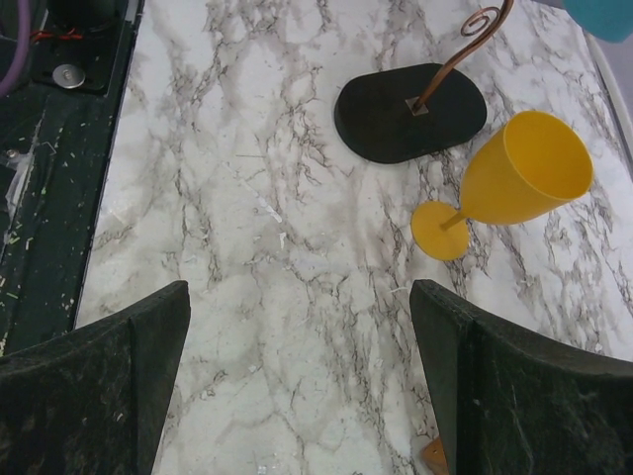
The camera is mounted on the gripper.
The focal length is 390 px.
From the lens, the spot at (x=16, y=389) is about 6 cm away.
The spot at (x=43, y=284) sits 33 cm from the camera.
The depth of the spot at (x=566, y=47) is 66 cm.
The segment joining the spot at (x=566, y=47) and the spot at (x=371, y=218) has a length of 52 cm.
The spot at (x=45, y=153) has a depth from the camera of 37 cm.
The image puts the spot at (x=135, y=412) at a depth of 10 cm.
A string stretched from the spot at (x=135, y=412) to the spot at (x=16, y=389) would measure 5 cm.
